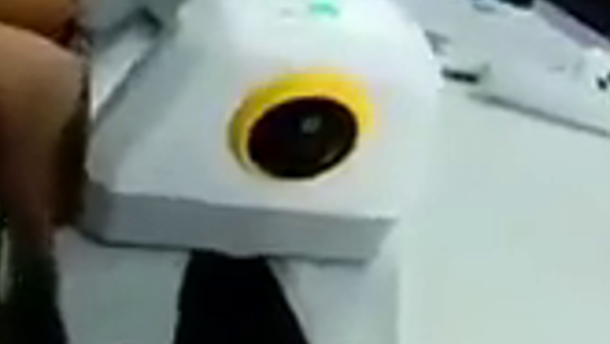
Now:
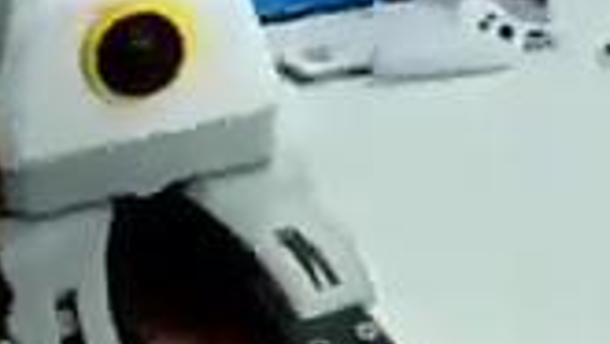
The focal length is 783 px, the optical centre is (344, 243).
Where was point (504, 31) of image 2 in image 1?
out of view
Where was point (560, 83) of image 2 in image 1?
out of view
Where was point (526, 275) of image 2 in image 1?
out of view
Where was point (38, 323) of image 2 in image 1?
out of view
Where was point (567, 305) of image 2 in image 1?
out of view
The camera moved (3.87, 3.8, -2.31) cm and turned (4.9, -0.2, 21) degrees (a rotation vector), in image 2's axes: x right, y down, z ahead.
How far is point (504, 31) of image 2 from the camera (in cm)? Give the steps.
In image 1: out of view, so can't triangulate
Estimated depth ≈ 62.8 cm
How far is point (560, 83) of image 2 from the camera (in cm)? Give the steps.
In image 1: out of view, so can't triangulate
Estimated depth ≈ 56.1 cm
